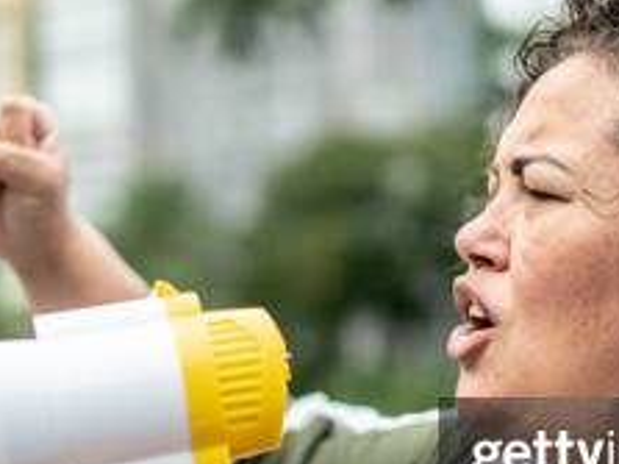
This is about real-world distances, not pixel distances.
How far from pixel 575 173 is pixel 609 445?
21cm

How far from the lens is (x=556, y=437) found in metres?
1.20

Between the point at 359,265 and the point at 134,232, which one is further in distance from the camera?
the point at 134,232

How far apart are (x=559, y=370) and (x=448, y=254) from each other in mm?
566

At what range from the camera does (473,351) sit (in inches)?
48.1

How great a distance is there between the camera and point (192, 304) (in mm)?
1218

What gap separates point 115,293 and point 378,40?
79017mm

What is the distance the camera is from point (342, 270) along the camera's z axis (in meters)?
45.0

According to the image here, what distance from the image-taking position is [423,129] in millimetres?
45409

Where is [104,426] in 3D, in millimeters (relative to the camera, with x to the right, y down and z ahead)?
(-151, 142, 1161)

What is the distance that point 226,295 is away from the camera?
47.5 meters

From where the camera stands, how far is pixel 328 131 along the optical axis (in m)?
47.0

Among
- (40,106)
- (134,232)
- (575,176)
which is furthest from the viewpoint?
(134,232)

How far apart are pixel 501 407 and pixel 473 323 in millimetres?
84

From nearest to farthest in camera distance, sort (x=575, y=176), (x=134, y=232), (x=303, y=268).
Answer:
(x=575, y=176)
(x=303, y=268)
(x=134, y=232)

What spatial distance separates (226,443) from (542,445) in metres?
0.24

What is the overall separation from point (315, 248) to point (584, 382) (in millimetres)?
43577

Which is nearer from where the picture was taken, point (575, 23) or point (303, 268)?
point (575, 23)

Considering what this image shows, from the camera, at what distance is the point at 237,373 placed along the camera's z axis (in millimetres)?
1191

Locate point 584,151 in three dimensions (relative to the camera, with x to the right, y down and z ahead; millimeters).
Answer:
(203, -59, 1181)

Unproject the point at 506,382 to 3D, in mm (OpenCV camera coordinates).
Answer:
(146, 112, 1183)

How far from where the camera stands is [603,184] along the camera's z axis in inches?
45.6
